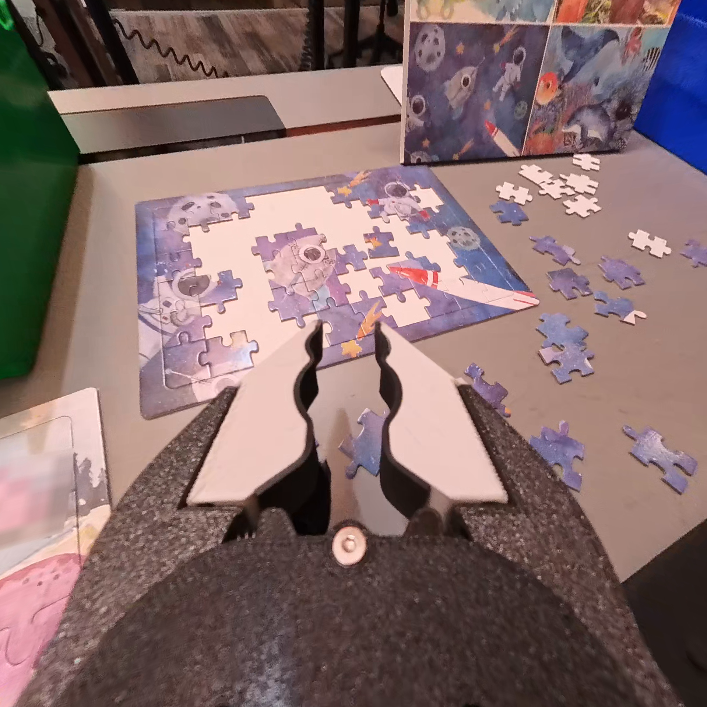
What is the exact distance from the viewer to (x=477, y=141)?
1.093 feet

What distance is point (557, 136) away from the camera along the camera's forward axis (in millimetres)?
351

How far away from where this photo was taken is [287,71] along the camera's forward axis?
81.51 inches

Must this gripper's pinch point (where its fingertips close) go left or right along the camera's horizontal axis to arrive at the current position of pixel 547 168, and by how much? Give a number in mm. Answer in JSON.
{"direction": "right", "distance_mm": 230}

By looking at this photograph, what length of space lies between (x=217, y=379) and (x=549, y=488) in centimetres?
18.5

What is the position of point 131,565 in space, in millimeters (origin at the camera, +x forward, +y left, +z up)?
(52, 39, -37)

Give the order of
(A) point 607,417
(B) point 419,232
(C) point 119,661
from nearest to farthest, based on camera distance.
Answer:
(C) point 119,661 < (A) point 607,417 < (B) point 419,232

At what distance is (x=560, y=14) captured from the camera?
11.43 inches

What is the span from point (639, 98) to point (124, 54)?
1417 millimetres

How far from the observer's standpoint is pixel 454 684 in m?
0.038

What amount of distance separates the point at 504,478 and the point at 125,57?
5.104 feet

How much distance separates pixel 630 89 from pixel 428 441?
0.518 meters

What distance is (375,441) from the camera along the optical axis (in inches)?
7.12

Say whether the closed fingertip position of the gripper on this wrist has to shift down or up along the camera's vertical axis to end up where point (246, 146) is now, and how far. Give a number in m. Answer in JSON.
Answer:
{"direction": "up", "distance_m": 0.219}

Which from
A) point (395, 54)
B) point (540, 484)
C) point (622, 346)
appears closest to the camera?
point (540, 484)

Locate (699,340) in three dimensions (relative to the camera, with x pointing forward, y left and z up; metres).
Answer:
(0.235, -0.275, 0.010)

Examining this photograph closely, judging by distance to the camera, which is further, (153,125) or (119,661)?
(153,125)

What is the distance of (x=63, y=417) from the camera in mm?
175

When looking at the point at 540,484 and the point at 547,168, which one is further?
the point at 547,168

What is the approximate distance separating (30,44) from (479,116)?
190.7 centimetres

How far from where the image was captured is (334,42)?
2297mm

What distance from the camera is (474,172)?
0.336m

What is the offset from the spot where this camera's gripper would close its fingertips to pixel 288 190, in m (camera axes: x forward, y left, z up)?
(0.146, 0.065, 0.150)

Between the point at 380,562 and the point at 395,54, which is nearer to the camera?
the point at 380,562

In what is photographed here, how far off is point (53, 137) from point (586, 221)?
19.86 inches

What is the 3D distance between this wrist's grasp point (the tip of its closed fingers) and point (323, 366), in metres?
0.060

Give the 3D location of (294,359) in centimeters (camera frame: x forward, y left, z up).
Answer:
(10.5, 2.1, -0.2)
